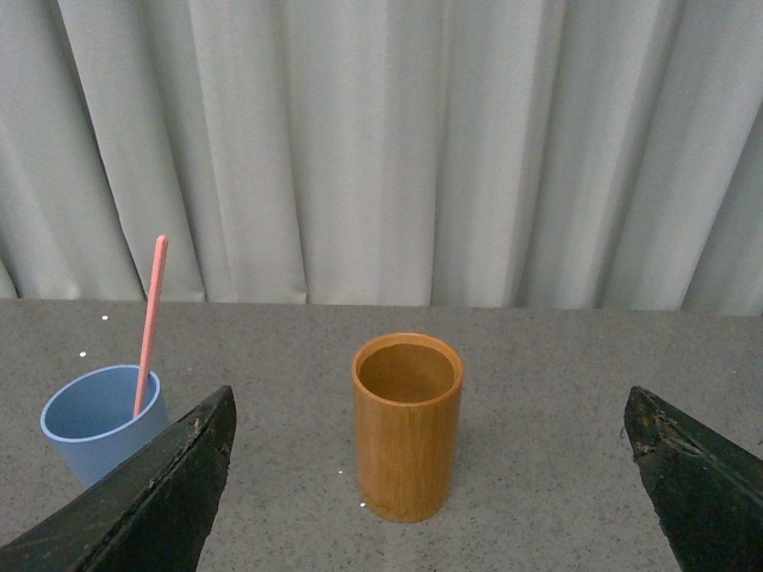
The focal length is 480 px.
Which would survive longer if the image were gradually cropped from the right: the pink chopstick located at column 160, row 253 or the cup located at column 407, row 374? The pink chopstick
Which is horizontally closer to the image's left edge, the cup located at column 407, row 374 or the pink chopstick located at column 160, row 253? The pink chopstick
